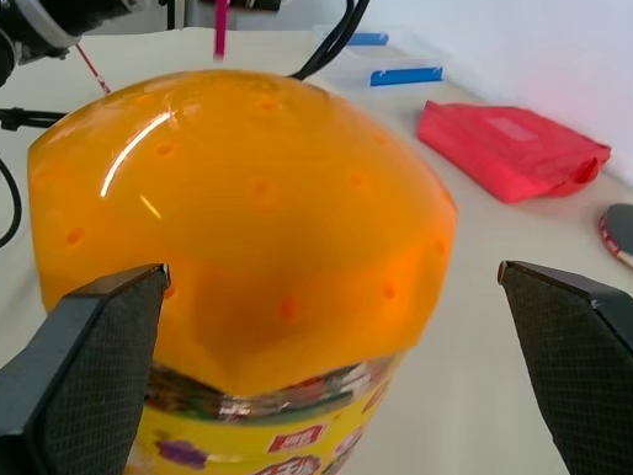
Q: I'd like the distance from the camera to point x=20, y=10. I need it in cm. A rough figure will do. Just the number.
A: 26
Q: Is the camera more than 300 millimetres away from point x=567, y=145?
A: yes
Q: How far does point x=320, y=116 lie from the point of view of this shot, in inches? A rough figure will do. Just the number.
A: 6
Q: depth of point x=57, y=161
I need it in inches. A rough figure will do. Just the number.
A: 5
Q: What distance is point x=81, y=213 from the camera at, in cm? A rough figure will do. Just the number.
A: 12
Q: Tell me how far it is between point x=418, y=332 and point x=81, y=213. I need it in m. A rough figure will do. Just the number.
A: 0.09
